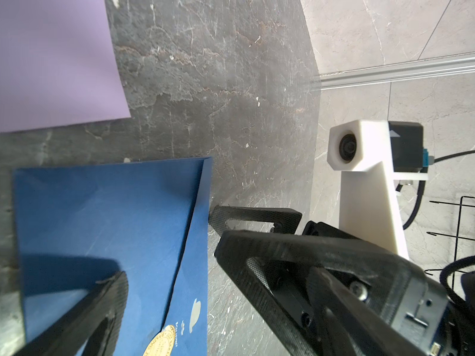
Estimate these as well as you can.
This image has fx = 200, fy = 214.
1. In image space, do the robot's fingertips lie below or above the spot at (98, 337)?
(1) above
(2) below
1
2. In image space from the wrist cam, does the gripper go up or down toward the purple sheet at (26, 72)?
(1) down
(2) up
2
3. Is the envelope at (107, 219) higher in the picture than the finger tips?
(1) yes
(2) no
1
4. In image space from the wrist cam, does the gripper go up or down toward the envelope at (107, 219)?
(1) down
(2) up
2
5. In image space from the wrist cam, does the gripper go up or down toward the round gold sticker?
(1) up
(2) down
2
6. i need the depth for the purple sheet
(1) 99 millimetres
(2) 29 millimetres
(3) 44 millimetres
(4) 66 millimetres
4
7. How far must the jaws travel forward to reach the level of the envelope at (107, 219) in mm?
11 millimetres
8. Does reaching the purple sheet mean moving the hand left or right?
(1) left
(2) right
1
